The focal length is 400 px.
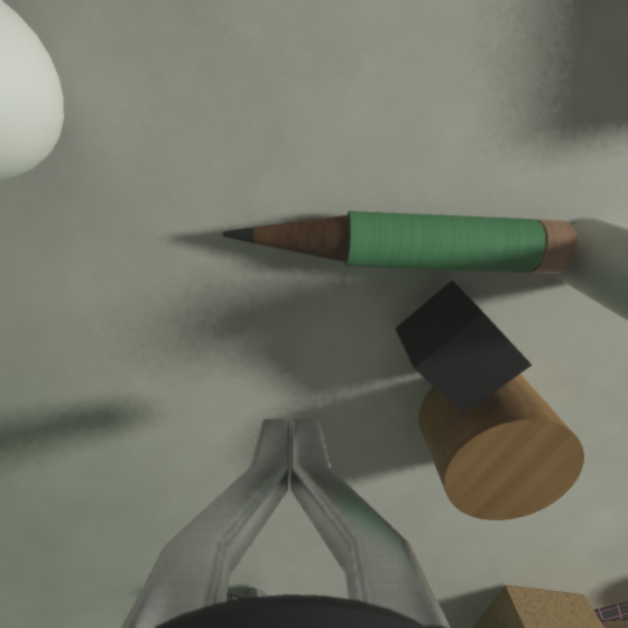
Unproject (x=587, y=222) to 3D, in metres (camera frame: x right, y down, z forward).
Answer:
(0.087, -0.029, 0.127)

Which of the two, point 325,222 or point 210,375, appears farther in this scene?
point 210,375

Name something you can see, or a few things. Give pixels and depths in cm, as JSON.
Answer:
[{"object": "block", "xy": [459, 348], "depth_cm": 11.9}, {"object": "marker", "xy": [425, 241], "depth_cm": 11.5}, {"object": "cylinder", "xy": [501, 452], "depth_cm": 13.1}]

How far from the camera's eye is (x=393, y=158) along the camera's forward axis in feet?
0.393

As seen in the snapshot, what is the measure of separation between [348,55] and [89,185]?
0.276 ft

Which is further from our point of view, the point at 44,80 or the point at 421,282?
the point at 421,282

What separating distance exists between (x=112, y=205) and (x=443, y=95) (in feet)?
0.340

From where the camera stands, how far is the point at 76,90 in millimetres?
109

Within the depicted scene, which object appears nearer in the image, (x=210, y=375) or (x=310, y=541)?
(x=210, y=375)

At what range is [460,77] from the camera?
11.1 cm

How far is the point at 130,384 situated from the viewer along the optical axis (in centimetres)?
15.2

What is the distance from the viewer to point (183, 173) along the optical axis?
0.392 feet

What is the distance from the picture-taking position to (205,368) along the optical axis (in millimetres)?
150

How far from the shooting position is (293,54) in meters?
0.107

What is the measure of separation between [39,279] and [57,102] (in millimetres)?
63

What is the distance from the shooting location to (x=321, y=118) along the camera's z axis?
0.114 m

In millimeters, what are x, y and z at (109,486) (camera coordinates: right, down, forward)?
(-90, 76, 175)

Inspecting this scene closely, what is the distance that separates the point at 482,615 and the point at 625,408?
15.2 centimetres
